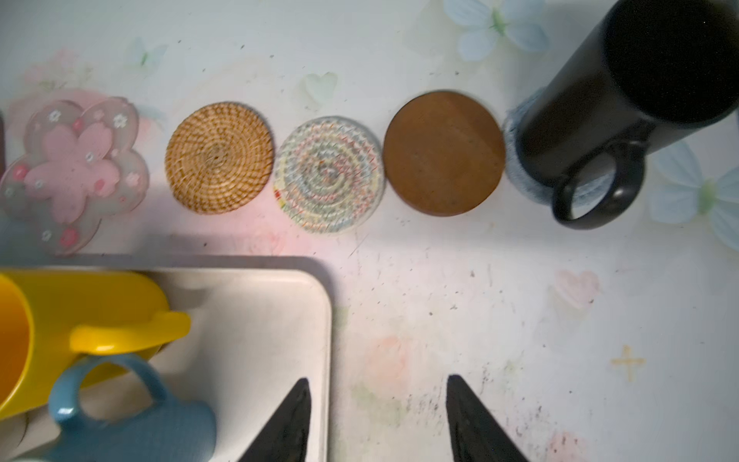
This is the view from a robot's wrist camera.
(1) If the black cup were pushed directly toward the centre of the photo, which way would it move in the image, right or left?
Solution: left
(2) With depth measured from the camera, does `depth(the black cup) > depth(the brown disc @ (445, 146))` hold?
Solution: no
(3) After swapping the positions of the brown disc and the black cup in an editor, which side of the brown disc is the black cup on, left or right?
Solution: left
